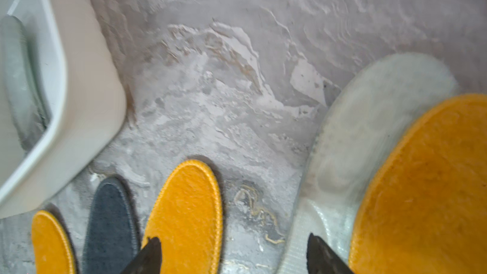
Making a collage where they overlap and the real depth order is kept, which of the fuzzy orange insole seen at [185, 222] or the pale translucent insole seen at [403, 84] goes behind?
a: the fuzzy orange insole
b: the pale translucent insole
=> a
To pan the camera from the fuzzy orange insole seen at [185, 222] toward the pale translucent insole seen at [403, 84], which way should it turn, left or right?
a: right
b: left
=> a
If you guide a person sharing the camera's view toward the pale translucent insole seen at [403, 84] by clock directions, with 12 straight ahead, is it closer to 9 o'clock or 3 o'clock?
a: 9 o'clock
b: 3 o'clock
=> b
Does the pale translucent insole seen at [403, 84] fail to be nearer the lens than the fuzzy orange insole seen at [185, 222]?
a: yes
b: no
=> b
